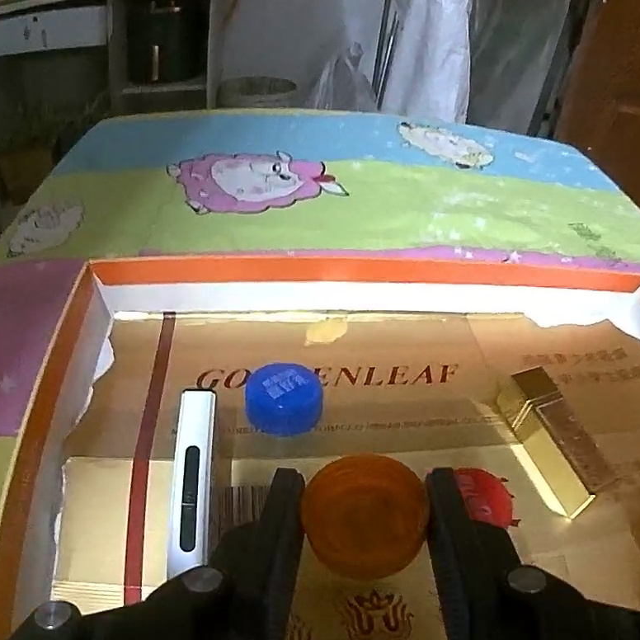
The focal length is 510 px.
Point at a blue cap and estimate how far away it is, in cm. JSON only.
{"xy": [283, 397], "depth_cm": 18.4}
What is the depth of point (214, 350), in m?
0.217
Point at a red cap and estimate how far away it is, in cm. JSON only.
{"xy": [484, 493], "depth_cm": 16.3}
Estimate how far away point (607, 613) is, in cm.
7.1
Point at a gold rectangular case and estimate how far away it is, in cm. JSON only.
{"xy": [557, 451], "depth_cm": 17.7}
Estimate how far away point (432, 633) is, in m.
0.142
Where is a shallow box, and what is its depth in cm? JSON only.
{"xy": [373, 275], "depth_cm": 23.4}
